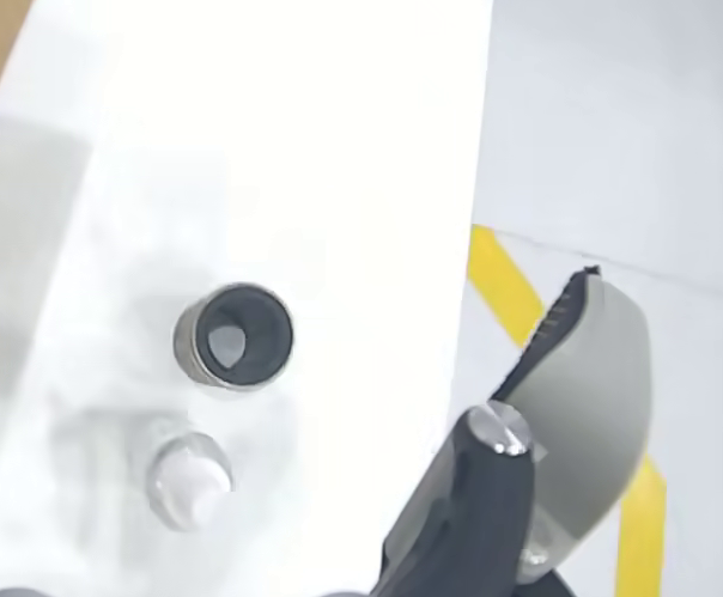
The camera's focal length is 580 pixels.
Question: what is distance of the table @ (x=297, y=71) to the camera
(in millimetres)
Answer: 365 millimetres.

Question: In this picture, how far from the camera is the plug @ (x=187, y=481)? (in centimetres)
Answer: 21.8 centimetres.

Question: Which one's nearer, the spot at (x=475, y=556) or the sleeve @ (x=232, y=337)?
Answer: The spot at (x=475, y=556).

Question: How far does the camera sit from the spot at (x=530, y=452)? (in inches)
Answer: 3.4 inches.

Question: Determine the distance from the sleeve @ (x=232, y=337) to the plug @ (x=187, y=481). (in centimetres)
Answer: 8.7 centimetres.

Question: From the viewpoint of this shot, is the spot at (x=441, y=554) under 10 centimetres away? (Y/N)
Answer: Y.

